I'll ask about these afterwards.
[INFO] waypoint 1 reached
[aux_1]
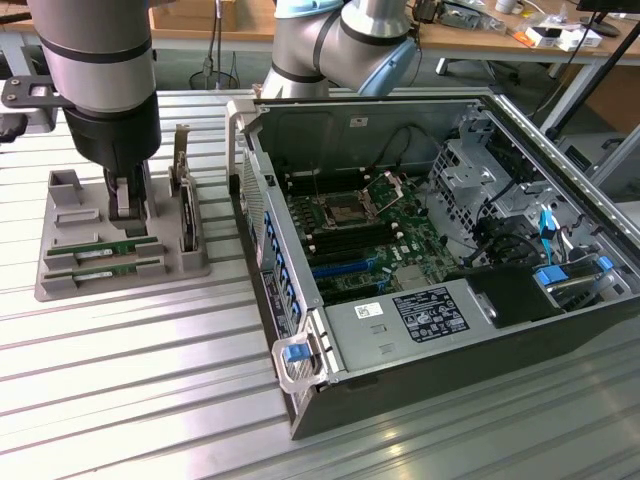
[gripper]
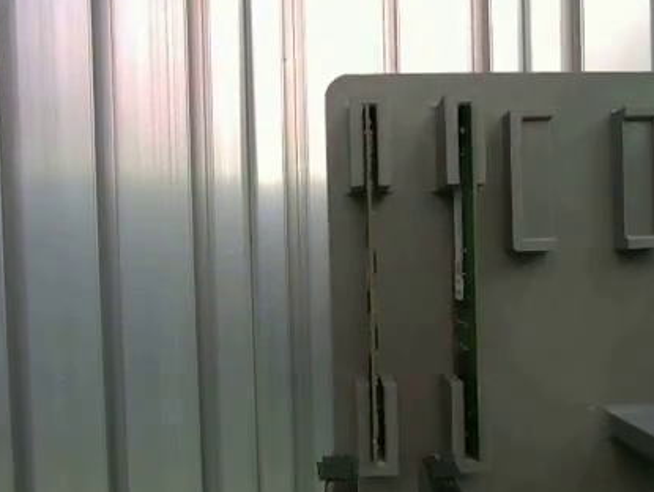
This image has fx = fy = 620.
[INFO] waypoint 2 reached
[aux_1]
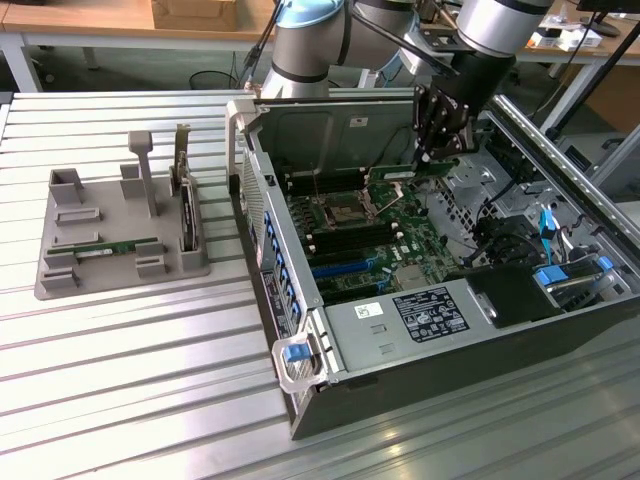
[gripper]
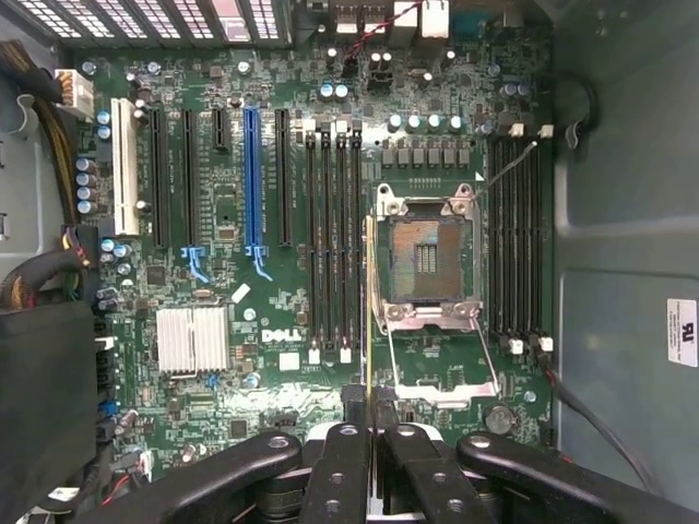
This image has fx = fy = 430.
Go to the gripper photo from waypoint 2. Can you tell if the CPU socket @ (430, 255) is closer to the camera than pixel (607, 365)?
Nope.
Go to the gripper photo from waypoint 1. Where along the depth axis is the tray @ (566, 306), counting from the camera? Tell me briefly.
Looking through the camera, the tray @ (566, 306) is about 253mm away.
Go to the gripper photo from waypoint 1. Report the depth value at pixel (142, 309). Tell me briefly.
Along the camera's viewing axis, pixel (142, 309) is 266mm out.
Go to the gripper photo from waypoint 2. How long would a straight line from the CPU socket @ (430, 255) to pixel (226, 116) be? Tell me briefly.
The CPU socket @ (430, 255) and pixel (226, 116) sit about 165mm from each other.
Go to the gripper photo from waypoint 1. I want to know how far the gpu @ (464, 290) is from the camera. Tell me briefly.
The gpu @ (464, 290) lies at roughly 240mm from the camera.
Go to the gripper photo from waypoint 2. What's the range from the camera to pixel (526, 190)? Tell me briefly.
The camera sees pixel (526, 190) at a depth of 298mm.
